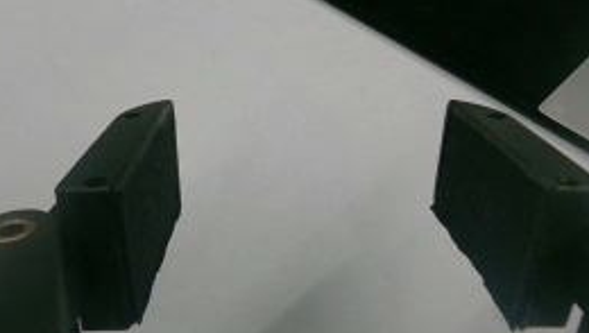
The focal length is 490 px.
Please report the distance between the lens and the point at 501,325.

around 13.8 centimetres

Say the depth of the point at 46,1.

around 23.3 centimetres

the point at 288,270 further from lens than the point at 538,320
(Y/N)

Y

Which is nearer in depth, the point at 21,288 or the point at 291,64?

the point at 21,288

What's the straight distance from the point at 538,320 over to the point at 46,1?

around 24.6 centimetres

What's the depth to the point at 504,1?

around 22.3 centimetres

